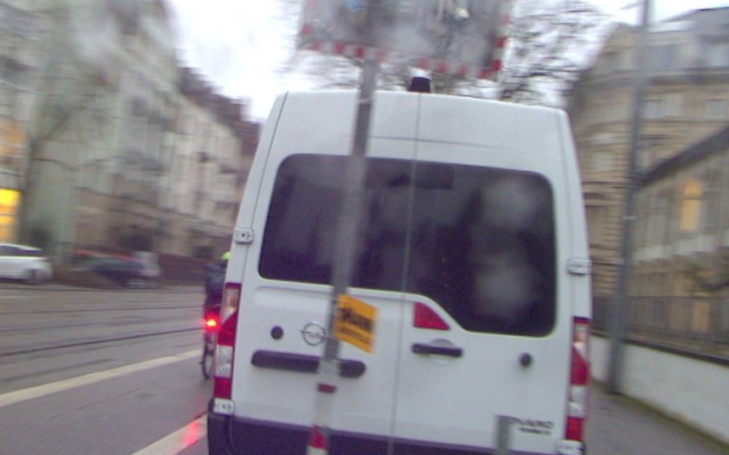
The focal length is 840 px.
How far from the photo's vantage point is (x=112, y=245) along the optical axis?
57.3 m

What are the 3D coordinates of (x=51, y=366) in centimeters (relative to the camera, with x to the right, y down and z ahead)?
(-377, 162, 977)

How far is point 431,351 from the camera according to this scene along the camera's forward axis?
4.39m

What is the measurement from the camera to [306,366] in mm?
4384

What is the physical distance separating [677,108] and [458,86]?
5285 centimetres

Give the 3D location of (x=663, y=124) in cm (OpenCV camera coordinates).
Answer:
(1795, -599, 5320)

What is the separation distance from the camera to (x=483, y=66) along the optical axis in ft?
12.2

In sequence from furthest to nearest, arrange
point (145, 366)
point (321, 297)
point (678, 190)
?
point (678, 190) → point (145, 366) → point (321, 297)

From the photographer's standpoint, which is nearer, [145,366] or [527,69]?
[527,69]

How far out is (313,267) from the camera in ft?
14.6

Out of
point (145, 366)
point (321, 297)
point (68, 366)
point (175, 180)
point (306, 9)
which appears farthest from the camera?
point (175, 180)

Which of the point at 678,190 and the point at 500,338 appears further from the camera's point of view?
the point at 678,190

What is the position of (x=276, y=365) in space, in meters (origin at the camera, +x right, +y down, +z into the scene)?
(-0.47, 0.70, 4.43)

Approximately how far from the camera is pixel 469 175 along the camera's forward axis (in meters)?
3.97

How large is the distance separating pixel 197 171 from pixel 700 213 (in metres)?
53.0

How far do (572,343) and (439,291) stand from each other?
0.73 m

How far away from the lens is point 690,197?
114 feet

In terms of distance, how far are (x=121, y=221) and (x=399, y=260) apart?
54.9 metres

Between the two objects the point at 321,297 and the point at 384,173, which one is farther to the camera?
the point at 321,297

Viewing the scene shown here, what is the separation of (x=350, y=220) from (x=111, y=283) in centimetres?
3454

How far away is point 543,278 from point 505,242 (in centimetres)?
29

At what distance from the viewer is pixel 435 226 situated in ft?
14.4

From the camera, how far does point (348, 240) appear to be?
14.5ft
